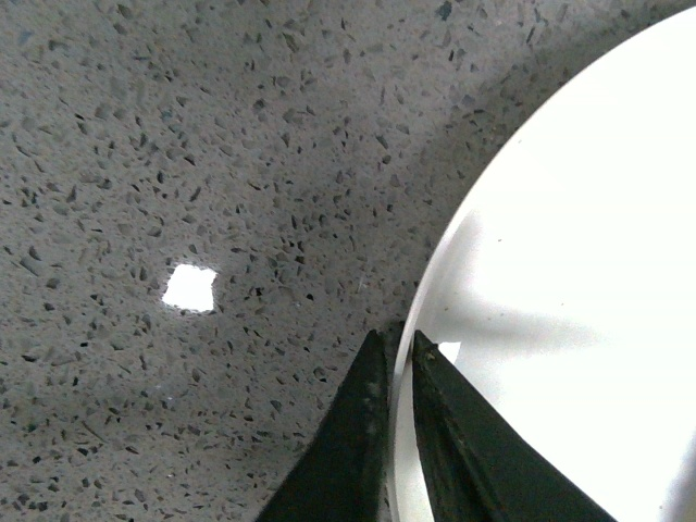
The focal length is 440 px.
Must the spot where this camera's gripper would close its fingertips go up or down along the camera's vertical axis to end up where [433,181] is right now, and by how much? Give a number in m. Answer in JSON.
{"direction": "up", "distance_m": 0.038}

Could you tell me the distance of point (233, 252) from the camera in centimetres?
9.5

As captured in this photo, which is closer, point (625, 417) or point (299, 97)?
point (299, 97)

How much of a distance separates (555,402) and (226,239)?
9.1 centimetres

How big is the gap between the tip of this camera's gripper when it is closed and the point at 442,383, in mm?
24

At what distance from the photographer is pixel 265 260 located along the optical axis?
0.317 feet

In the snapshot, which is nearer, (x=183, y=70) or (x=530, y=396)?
(x=183, y=70)

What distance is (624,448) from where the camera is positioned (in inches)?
4.63

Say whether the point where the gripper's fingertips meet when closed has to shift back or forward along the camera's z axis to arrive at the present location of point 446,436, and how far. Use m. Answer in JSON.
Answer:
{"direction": "back", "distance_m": 0.030}

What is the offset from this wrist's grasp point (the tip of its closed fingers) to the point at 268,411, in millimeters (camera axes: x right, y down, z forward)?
(-29, 16, 0)

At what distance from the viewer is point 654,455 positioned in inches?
4.72

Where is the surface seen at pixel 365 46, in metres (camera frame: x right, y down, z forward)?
(0.004, -0.048, 0.093)

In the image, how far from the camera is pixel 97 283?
0.09 meters

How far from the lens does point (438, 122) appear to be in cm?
9.8

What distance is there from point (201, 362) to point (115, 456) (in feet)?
0.10

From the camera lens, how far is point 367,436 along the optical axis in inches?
2.63

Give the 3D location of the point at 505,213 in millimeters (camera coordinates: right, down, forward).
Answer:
(37, -13, 102)

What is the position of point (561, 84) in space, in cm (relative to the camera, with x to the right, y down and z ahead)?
(5.0, -4.3, 10.1)

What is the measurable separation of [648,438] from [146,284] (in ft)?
0.45

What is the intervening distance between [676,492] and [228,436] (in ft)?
0.41

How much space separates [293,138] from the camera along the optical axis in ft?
0.31

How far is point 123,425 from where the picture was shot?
97 millimetres

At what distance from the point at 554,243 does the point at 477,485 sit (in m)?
0.07

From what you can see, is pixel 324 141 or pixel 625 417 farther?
pixel 625 417

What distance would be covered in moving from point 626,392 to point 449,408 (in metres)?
0.07
